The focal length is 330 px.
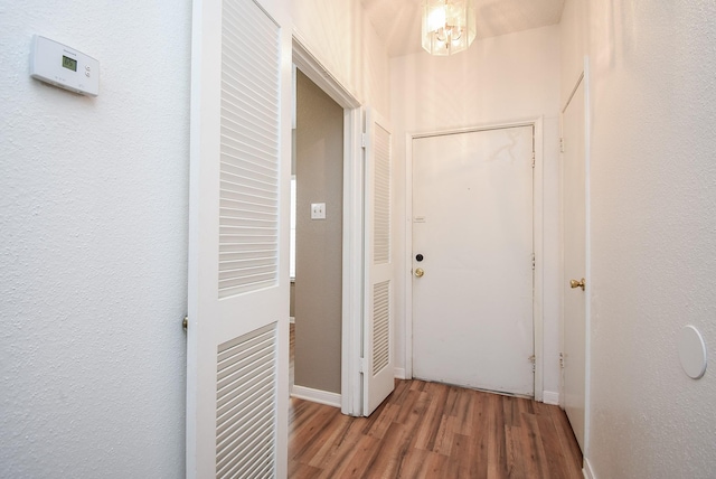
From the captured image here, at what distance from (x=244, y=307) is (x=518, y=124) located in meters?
2.32

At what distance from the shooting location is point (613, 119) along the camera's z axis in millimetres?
1268

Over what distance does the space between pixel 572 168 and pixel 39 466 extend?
2.49 meters

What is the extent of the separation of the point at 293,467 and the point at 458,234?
186cm

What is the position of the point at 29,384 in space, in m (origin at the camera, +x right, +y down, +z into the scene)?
(-0.63, 0.28, 0.63)

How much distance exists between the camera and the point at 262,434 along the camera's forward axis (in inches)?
45.9

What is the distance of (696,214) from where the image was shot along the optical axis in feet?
2.39

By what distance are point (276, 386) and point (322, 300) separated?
3.62 ft

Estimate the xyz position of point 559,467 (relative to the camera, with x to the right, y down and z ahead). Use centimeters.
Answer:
(102, 115, 166)

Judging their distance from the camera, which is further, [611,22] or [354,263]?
[354,263]

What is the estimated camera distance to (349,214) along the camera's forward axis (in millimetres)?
2156

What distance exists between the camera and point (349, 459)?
1711 millimetres

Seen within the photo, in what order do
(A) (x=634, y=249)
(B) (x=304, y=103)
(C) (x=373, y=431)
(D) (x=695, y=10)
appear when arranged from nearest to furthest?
(D) (x=695, y=10) → (A) (x=634, y=249) → (C) (x=373, y=431) → (B) (x=304, y=103)

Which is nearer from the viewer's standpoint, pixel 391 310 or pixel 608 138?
pixel 608 138

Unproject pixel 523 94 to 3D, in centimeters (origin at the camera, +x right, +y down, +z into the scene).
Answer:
(121, -106, 241)

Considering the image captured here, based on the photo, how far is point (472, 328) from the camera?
251 cm

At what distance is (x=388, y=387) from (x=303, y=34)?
227 centimetres

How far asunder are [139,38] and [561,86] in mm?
2537

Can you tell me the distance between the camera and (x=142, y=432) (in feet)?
2.76

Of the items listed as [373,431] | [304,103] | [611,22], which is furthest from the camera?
[304,103]

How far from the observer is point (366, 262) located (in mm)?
2154

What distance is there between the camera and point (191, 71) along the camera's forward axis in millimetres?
905

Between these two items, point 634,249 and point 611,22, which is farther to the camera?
point 611,22
